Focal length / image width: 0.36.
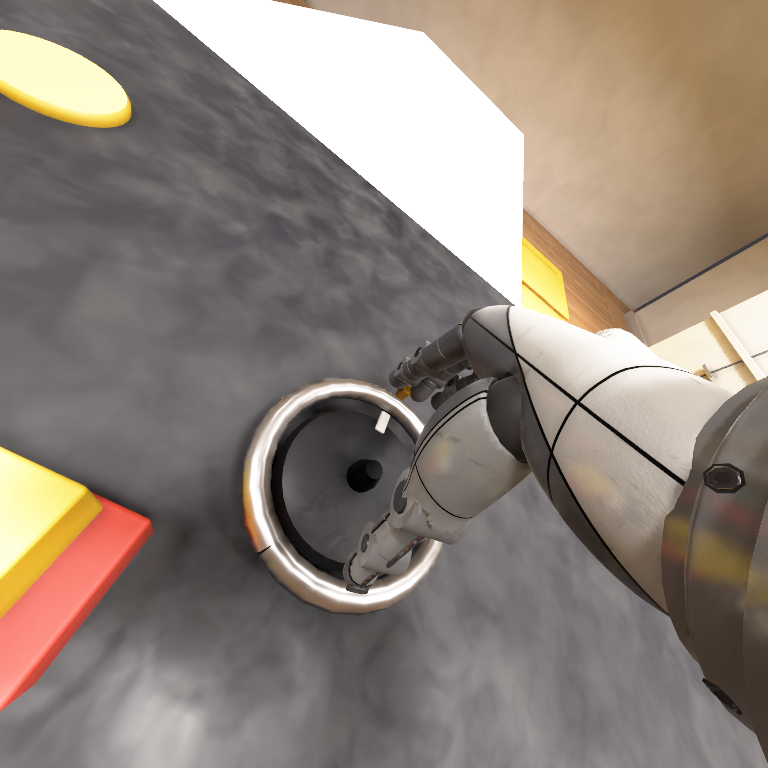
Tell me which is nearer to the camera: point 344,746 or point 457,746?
point 344,746

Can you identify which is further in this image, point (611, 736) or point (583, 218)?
point (583, 218)

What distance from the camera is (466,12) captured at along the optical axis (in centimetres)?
316.8

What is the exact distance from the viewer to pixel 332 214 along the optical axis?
1.211 feet

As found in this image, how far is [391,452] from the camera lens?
0.23m

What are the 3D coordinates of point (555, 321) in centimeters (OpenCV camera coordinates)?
(5.2, -1.9, 9.3)

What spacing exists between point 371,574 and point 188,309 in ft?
0.69

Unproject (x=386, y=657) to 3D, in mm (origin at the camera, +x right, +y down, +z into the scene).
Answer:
(1, 162, 182)

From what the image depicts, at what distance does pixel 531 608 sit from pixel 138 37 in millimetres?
688

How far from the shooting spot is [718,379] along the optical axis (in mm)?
1974

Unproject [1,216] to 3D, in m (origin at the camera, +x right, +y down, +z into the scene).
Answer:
(-0.231, -0.101, 0.186)

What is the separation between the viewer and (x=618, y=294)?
461.1cm

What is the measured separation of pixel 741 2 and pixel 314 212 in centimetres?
503.0

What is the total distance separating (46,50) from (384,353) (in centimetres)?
37.1

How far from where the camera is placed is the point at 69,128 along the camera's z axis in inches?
9.40

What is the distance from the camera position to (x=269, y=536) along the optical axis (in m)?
0.15

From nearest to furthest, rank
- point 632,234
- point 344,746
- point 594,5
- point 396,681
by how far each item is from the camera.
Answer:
point 344,746
point 396,681
point 594,5
point 632,234

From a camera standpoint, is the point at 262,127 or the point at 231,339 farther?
the point at 262,127

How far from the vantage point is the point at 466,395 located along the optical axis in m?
0.09

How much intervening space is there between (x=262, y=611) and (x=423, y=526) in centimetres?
12.1

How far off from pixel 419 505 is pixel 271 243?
28.5 cm

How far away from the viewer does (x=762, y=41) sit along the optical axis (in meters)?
2.78

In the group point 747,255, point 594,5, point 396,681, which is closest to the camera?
point 396,681
